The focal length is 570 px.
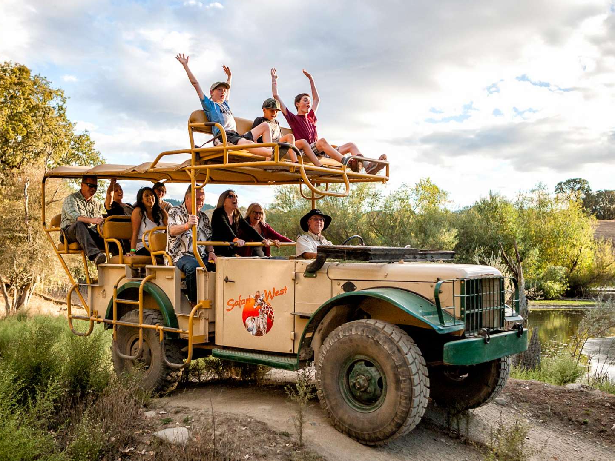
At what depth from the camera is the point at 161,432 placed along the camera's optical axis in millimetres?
5282

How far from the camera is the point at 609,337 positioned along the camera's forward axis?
23192mm

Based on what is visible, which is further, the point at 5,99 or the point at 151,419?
the point at 5,99

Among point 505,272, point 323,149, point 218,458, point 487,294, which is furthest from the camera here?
point 505,272

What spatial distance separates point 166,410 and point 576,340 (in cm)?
1786

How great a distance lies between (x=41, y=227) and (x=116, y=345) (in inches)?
655

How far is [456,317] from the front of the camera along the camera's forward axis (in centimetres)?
523

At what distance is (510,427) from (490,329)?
1041 millimetres

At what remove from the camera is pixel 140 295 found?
23.2ft

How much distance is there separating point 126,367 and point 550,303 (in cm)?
3328

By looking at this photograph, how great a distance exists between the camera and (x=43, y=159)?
23913mm

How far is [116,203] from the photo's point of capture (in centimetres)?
862

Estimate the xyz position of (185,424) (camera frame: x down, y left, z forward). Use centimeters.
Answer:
(191, 120, 558)

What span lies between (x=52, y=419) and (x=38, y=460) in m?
1.64

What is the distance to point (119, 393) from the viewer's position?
5.97 metres

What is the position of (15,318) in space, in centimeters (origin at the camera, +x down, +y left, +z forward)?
(281, 932, 1817)

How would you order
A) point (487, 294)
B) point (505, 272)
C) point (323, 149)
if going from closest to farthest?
point (487, 294)
point (323, 149)
point (505, 272)

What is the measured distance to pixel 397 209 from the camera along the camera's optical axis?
109 ft

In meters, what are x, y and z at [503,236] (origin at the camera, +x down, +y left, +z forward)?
(0.35, -12.57, 36.03)

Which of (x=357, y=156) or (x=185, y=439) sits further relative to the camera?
(x=357, y=156)

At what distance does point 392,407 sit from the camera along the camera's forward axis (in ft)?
15.9

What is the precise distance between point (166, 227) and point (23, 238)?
17976 mm

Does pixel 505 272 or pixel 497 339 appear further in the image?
pixel 505 272
